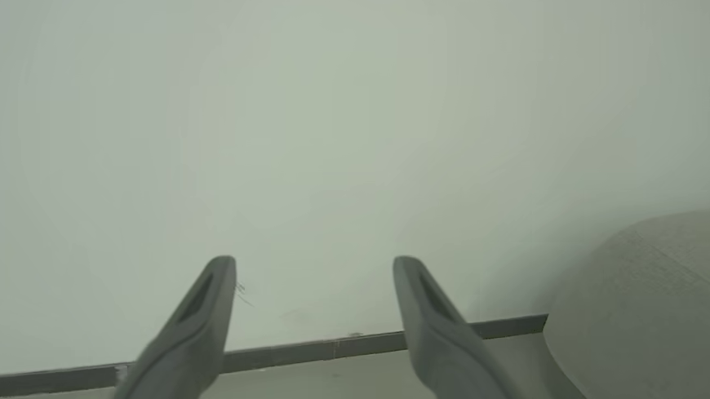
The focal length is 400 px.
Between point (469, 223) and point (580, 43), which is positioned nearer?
point (580, 43)

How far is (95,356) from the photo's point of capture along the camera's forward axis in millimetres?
563

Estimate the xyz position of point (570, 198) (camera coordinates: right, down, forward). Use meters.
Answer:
(0.330, 0.000, 0.636)

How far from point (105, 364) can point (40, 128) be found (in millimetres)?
377

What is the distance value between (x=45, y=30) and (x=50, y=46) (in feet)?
0.048

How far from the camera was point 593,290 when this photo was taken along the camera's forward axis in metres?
0.531

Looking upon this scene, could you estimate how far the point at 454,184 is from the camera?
1.877ft

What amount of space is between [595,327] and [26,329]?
0.770 metres

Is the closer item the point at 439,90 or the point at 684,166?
the point at 439,90

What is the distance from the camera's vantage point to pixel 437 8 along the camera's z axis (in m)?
0.451

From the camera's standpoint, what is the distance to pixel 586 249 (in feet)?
2.306

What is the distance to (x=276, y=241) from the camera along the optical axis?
1.792 ft

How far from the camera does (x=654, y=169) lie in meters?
0.647

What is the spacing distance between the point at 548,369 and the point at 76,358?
0.766m

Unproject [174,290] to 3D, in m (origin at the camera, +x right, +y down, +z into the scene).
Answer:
(-0.255, 0.130, 0.542)

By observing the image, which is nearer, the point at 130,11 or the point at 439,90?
the point at 130,11

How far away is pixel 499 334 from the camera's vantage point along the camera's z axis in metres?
0.752
